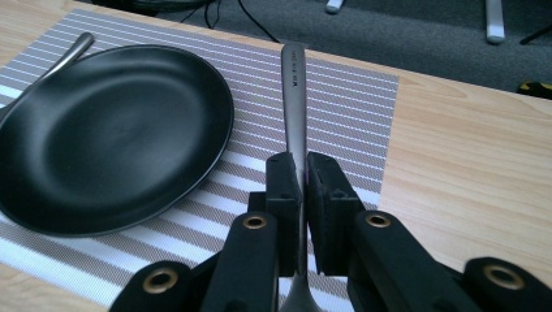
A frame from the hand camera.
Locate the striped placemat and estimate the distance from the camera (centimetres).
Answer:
[345, 111], 29 centimetres
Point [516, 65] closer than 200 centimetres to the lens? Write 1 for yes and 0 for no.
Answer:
1
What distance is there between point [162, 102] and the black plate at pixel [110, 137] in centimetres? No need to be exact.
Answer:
6 centimetres
